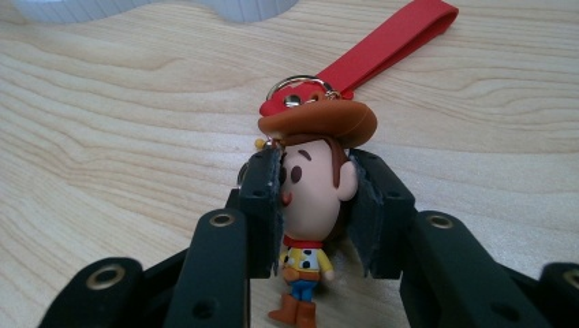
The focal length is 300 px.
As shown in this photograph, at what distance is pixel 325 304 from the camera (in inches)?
3.63

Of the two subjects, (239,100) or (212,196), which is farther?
(239,100)

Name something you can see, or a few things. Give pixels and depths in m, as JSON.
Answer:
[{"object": "table", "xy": [103, 137], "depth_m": 0.144}, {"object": "cowboy keychain", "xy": [310, 198], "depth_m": 0.084}]

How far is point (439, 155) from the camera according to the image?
11.7 centimetres

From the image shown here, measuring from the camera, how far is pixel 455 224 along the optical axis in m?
0.068

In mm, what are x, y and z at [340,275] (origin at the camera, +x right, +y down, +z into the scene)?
(17, 36, 95)

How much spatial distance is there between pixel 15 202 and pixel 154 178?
0.064 m

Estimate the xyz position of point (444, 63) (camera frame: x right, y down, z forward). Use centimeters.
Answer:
(7.4, -4.8, 14.0)

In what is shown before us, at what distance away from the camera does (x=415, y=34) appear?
0.135 m

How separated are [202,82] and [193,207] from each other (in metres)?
0.070

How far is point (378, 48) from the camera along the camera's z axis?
13.8 cm

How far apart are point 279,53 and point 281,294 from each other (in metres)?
0.122

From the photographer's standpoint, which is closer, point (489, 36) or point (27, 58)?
point (489, 36)

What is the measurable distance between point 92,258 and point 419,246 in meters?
0.117

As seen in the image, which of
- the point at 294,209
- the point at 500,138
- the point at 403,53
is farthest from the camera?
the point at 403,53

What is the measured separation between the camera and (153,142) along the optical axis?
0.139 m

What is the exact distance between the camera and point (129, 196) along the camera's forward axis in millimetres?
126

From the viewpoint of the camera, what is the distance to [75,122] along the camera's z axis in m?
0.152
